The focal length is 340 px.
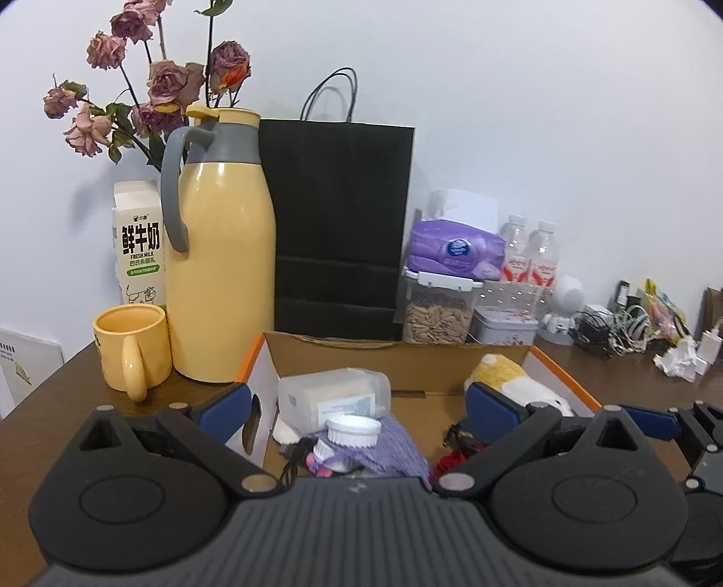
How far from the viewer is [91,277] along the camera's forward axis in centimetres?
57.1

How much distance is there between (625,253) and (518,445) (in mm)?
798

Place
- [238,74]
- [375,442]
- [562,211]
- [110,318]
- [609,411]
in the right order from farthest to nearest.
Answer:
[562,211]
[110,318]
[238,74]
[375,442]
[609,411]

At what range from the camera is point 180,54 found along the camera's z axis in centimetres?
44.1

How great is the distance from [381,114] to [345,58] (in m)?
0.126

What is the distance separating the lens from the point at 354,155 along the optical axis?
434 millimetres

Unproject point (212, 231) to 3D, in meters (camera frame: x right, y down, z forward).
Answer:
(-0.149, -0.071, 0.314)

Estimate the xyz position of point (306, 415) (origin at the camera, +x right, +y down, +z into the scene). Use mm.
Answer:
(-42, 90, 256)

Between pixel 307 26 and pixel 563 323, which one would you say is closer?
pixel 307 26

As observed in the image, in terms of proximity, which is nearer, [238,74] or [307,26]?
[238,74]

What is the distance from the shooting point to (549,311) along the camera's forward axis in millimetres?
612

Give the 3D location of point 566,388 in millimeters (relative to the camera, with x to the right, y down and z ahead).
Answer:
(221, 92, 303)

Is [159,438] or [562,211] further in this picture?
[562,211]

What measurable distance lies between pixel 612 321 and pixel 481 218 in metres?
0.411

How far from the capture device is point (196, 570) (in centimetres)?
3.4

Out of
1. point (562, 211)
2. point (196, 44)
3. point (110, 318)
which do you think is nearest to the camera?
point (110, 318)

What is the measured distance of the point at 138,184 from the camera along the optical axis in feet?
1.294

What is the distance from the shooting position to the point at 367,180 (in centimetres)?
44.3

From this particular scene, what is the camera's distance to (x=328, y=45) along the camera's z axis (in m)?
0.462

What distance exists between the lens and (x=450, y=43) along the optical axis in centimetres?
46.1

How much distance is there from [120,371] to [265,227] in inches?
9.21

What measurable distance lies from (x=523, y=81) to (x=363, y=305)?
521 millimetres

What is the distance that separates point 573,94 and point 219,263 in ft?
2.334
